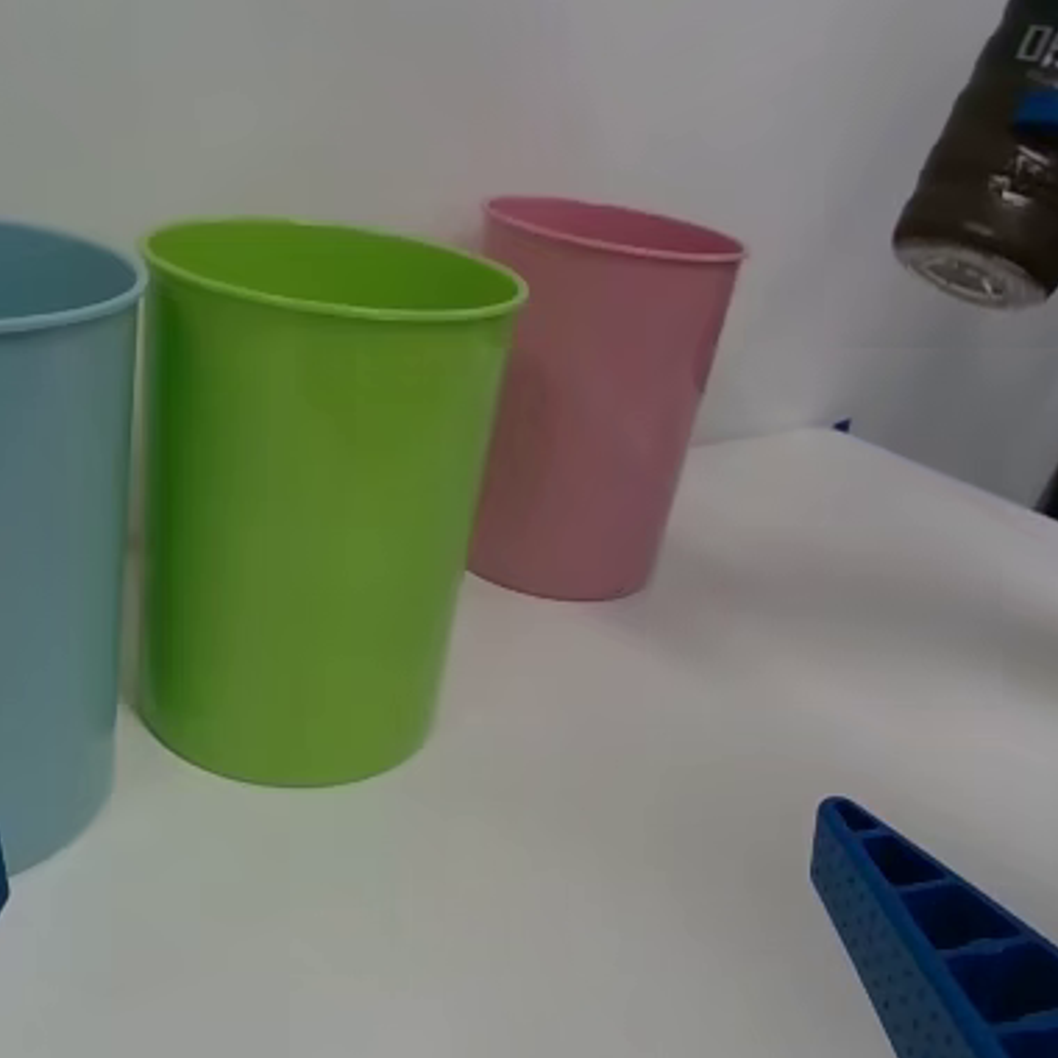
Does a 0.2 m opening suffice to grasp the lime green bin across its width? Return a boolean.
true
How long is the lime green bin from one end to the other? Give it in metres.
Roughly 0.263 m at its longest.
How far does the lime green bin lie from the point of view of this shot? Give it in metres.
Somewhere near 0.401 m.
